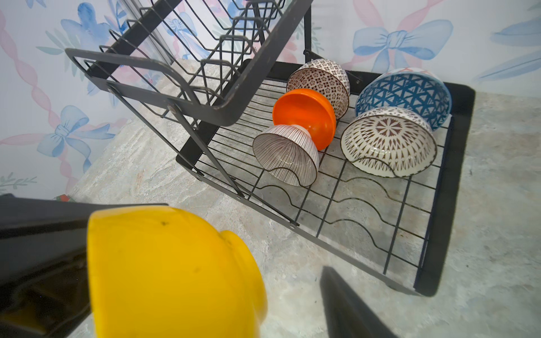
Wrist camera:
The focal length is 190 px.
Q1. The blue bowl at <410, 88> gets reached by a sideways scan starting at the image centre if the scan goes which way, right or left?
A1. right

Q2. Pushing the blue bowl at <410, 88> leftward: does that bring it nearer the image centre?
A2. yes

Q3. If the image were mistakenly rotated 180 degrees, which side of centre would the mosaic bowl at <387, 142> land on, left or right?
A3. left

